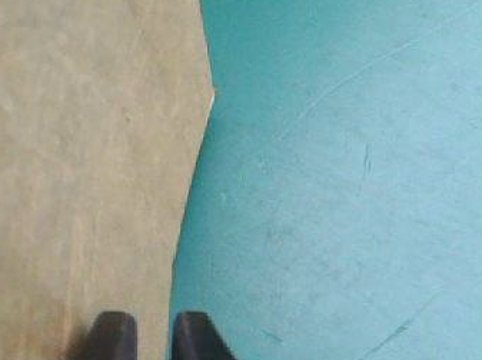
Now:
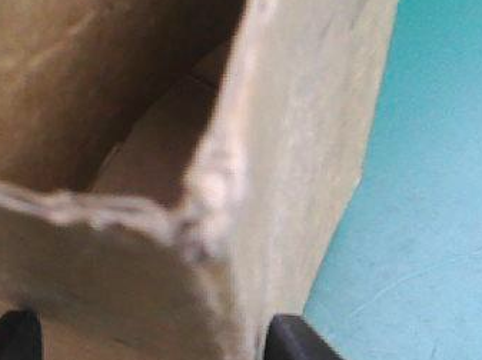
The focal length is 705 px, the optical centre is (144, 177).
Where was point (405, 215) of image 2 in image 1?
[324, 24]
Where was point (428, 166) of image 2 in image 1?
out of view
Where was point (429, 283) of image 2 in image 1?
[357, 90]
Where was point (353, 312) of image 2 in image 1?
[282, 136]
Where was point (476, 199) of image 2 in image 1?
out of view
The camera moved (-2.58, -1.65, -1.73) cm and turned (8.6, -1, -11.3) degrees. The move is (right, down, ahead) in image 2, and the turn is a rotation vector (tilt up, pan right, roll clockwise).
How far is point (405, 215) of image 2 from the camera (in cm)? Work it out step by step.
Same point in image 1: (324, 24)
Lens distortion: small
With the camera's turn undone = (324, 24) rotated by (-8.6, 1, 11.3) degrees = (350, 170)
Parallax in x = 350 - 405 = -55 px
Pixels from centre = 350 - 144 = 206 px
Depth = (focal length × move right - pixels from centre × move ahead) / parallax = (705 × (-2.58) - 206 × (-1.73)) / (-55) = (-1818.9 - (-356.38)) / (-55) = -1462.52 / (-55) = 26.6 cm
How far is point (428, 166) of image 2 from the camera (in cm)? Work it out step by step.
Same point in image 1: out of view, so can't triangulate
Depth by eye ≈ 27.7 cm
